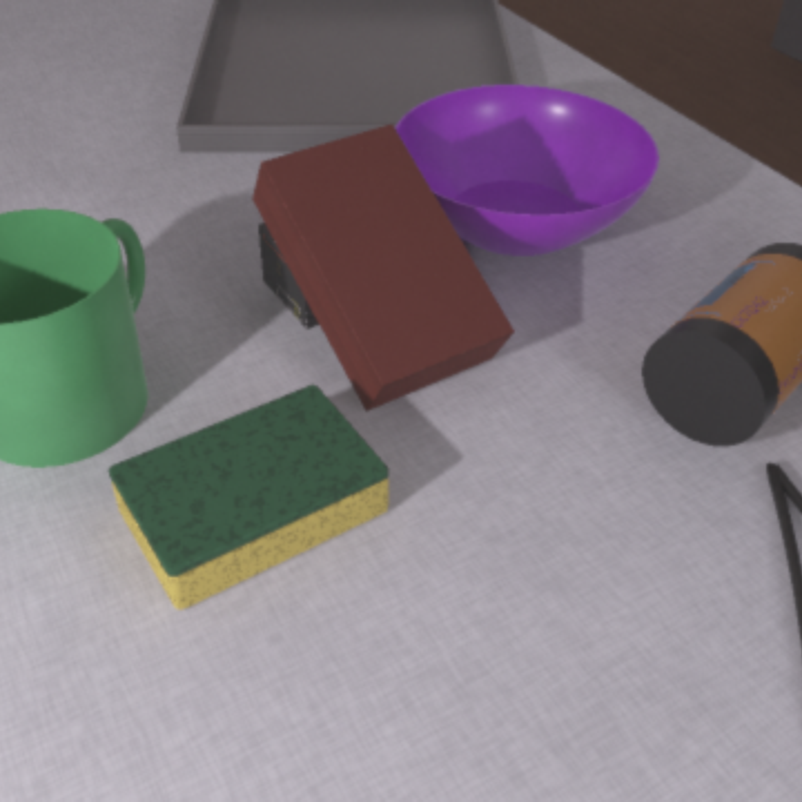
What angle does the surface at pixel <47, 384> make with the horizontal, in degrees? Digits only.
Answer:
89
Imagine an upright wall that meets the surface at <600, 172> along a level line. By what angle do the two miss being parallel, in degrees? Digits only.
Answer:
42
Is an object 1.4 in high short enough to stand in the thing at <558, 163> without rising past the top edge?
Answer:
Yes.
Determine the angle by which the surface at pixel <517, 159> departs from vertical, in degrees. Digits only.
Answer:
46
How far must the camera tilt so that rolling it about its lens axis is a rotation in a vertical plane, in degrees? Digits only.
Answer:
43
